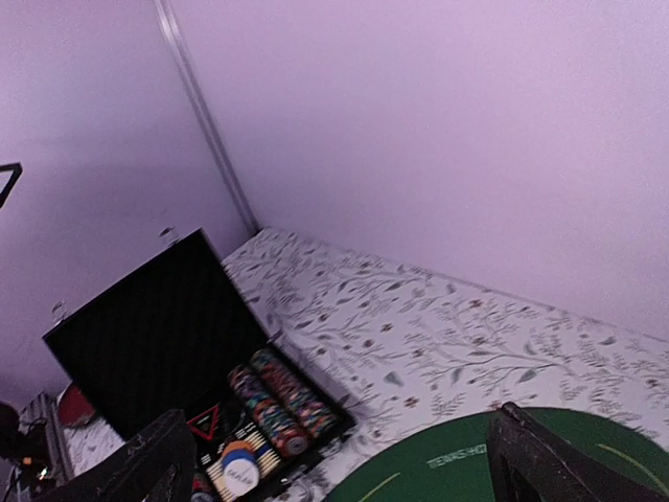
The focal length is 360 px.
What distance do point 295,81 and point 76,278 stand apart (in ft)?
2.084

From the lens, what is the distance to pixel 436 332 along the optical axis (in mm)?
507

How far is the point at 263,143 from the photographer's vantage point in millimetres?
734

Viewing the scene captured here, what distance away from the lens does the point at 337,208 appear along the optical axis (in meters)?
0.700

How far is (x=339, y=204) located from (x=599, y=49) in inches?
20.53

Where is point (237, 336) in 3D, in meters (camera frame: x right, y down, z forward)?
(-0.154, 0.136, 0.533)

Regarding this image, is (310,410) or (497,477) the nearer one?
(497,477)

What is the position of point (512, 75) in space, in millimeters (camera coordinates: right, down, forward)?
(195, -191, 330)

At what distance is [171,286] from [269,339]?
174mm

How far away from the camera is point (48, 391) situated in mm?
625

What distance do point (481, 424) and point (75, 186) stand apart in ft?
2.796

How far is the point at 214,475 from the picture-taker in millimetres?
374

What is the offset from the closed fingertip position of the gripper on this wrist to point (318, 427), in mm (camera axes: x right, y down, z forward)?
(-23, 160, 295)

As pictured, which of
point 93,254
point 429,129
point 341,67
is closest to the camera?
point 429,129

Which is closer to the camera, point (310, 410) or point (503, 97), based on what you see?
point (503, 97)

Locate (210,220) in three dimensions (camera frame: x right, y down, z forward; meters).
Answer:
(-0.329, -0.075, 0.894)

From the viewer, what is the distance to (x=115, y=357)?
437 millimetres

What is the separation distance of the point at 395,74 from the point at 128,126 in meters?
0.603

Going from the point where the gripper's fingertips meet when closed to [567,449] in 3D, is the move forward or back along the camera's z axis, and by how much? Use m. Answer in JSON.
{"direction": "back", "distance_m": 0.033}

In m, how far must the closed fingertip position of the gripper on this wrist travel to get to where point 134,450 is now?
0.057

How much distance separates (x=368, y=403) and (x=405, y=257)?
29.0 centimetres

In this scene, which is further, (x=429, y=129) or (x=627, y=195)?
(x=429, y=129)

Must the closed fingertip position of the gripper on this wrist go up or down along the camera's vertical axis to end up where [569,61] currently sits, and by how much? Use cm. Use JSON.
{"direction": "up", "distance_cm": 24.4}

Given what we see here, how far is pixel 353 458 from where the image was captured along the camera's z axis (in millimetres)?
380

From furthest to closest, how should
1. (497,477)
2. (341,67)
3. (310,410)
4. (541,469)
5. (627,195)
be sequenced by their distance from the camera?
(341,67) > (310,410) > (627,195) > (497,477) > (541,469)

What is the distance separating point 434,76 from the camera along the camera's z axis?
39.8 centimetres

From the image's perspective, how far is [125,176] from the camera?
2.311ft
